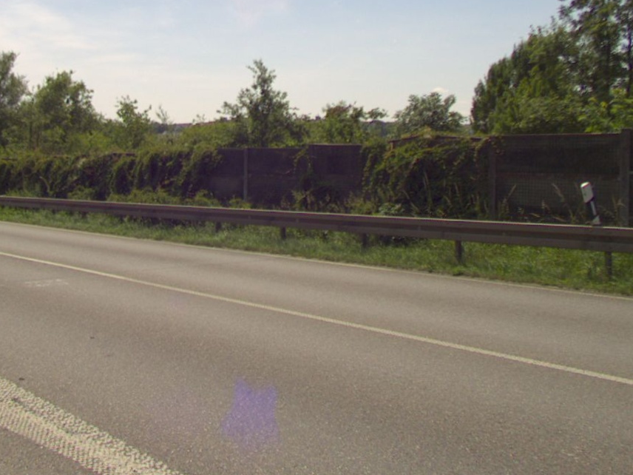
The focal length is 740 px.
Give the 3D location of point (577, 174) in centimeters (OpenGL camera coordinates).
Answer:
(382, 96, -1208)

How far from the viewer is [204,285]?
986cm

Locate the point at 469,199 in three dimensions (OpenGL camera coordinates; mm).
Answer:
(2481, 648, -13190)

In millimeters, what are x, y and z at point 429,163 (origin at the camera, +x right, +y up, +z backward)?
(1908, 1284, -13529)

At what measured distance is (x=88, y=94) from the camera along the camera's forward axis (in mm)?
48783

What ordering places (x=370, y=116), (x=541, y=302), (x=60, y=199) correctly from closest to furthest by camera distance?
(x=541, y=302)
(x=60, y=199)
(x=370, y=116)

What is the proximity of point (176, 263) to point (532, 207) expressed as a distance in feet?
18.9

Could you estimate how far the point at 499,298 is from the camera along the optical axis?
948 cm

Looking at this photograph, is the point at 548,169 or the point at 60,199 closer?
the point at 548,169

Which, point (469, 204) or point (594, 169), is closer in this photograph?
point (594, 169)

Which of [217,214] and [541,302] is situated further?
[217,214]

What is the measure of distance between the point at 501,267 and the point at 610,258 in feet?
4.48

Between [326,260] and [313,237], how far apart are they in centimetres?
185

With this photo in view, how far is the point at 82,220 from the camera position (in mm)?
20047

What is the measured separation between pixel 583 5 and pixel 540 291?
16.1 metres

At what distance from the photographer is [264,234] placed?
15.1 m

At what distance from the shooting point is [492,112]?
42251 mm

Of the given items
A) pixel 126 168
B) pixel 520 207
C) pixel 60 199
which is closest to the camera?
pixel 520 207

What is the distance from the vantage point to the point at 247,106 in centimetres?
2628

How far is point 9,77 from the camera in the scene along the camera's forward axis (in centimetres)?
4763

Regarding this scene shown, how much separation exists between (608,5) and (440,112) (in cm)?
2316

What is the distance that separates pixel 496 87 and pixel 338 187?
96.2ft

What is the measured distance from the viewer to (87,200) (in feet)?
68.0
